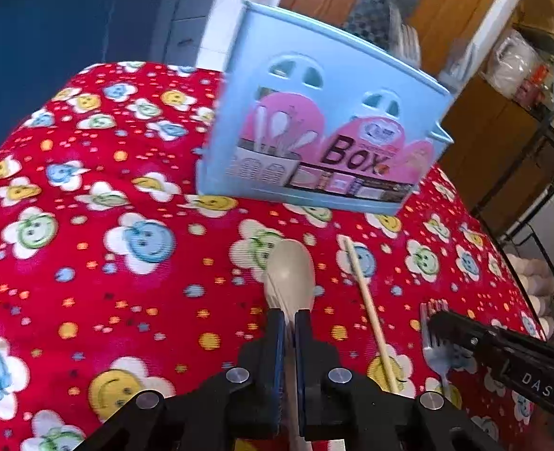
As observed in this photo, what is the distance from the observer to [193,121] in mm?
281

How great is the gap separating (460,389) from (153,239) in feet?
0.744

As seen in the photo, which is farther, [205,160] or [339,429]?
[205,160]

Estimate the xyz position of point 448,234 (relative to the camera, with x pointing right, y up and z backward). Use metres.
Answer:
(0.178, -0.008, -0.268)

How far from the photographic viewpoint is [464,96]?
1018mm

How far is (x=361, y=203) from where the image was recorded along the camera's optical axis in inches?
9.44

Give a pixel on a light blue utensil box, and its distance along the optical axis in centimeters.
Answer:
(322, 144), 18.4 centimeters

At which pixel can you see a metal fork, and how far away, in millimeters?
[435,344], 178 millimeters

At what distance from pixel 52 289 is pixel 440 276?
0.285 m

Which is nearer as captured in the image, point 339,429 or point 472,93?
point 339,429

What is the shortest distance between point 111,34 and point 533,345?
922 mm

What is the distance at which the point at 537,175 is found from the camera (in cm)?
57.1

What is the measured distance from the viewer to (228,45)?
3.945ft

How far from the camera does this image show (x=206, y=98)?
323 mm

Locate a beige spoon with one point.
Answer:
(291,272)

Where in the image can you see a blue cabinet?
(38, 35)

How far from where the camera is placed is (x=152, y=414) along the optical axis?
0.059 m

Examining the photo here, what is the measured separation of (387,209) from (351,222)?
0.054m

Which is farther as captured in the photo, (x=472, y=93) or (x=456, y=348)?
(x=472, y=93)

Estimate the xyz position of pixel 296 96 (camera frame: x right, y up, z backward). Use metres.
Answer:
(0.011, 0.075, -0.158)

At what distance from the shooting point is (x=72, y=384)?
93mm
